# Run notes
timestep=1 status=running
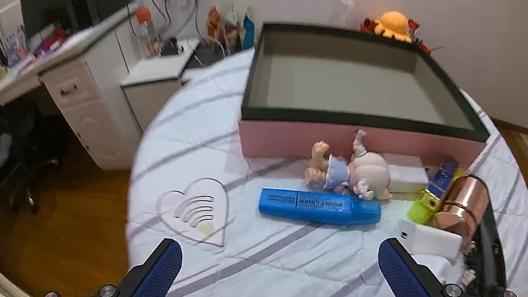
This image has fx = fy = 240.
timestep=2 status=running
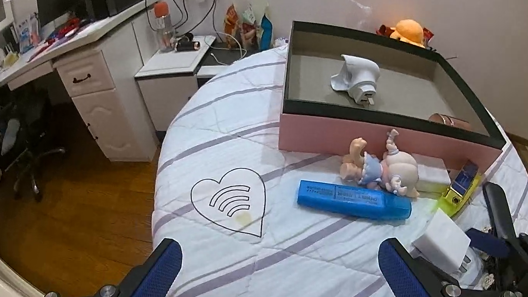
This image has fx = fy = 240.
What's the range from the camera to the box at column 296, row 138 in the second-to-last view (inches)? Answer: 8.5
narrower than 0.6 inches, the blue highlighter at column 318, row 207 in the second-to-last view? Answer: no
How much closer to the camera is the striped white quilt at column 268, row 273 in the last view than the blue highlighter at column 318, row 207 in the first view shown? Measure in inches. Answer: 1.1
